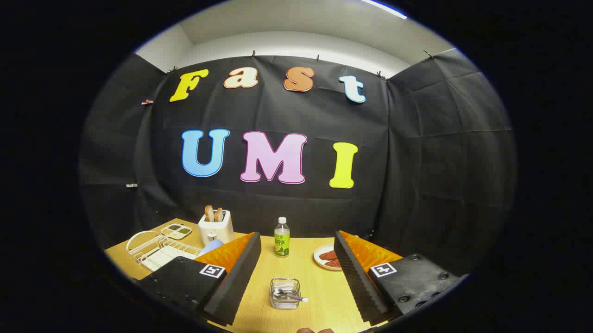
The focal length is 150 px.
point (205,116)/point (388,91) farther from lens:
Point (388,91).
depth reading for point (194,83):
0.687 metres.
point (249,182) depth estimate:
0.762 metres.
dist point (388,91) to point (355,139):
0.631 metres.
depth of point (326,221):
0.836 metres.
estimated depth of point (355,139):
0.856 metres.
